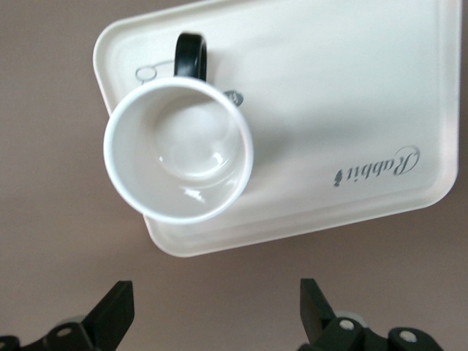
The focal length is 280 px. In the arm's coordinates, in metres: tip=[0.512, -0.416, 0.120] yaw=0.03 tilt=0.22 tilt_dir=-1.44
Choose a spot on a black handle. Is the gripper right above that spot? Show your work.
Black handle: at (191, 56)
Going straight down, the gripper lands at: (223, 202)
Offset right in the image ≈ -0.015 m
Offset up in the image ≈ 0.129 m
Image right, in the arm's axes = (cos(yaw), sin(yaw)) = (cos(0.03), sin(0.03)) = (1.000, 0.030)
Image up, in the arm's axes = (-sin(yaw), cos(yaw)) = (-0.030, 1.000)
Move = offset right × image right + offset up × image up = -0.015 × (1.000, 0.030) + 0.129 × (-0.030, 1.000) = (-0.019, 0.129) m
Goal = tip + move = (0.512, -0.416) + (-0.019, 0.129) = (0.493, -0.287) m
Distance to move = √((-0.019)² + 0.129²) = 0.130 m
Lined up (within 0.02 m)? 0.130 ≥ 0.02, so no
